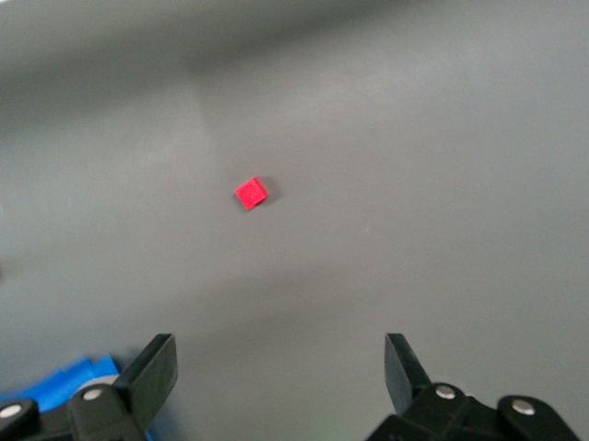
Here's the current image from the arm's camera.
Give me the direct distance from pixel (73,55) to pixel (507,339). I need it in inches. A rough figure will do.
~34 inches
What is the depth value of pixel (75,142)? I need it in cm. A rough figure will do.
Roughly 58 centimetres.
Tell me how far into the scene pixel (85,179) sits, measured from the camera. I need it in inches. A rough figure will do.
Somewhere near 23 inches.
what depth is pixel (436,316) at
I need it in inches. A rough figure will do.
The camera is 24 inches from pixel (436,316).
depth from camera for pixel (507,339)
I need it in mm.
608 millimetres or so.
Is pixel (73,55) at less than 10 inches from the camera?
Nope
